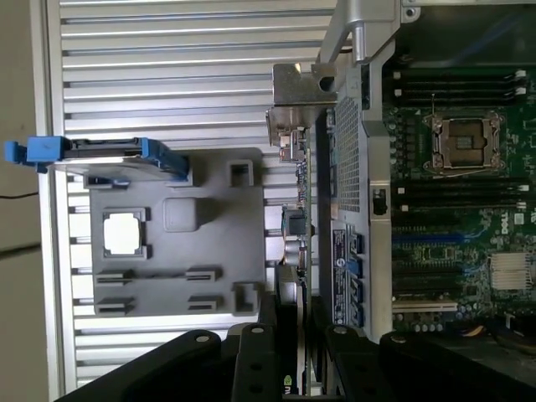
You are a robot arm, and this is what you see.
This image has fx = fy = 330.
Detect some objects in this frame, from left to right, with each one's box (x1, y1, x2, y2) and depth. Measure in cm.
- gray plastic tray: [88, 148, 265, 316], 41.4 cm
- green computer motherboard: [384, 68, 536, 332], 39.7 cm

